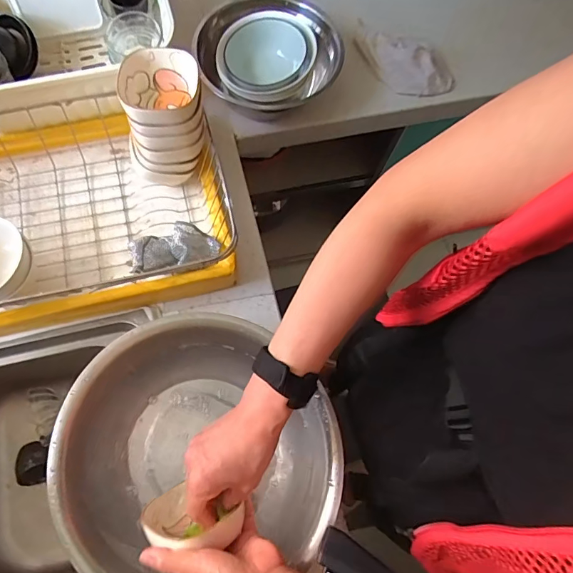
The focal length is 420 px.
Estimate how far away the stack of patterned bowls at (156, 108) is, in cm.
56.4
